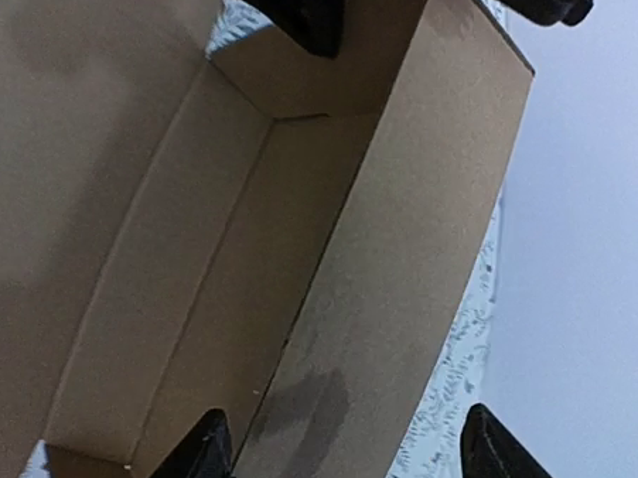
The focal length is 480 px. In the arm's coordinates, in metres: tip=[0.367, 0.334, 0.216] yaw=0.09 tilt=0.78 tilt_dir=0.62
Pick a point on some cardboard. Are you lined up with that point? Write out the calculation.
Cardboard: pixel (145, 234)
Going straight down, the gripper lands at: (275, 387)
Offset right in the picture ≈ 0.020 m, after correcting for the viewing angle (in raw pixels, the point is left of the landing spot)
Offset up in the picture ≈ 0.016 m
Picture right, in the arm's axes = (cos(yaw), sin(yaw)) = (cos(0.09), sin(0.09)) = (0.996, 0.090)
Picture up, in the arm's axes = (-sin(yaw), cos(yaw)) = (-0.090, 0.996)
Move = offset right × picture right + offset up × picture up = 0.020 × (0.996, 0.090) + 0.016 × (-0.090, 0.996) = (0.018, 0.018) m
New position = tip + move = (0.367, 0.334) + (0.018, 0.018) = (0.385, 0.352) m
Distance to move = √(0.018² + 0.018²) = 0.025 m
Lined up (within 0.02 m)? 0.025 ≥ 0.02, so no
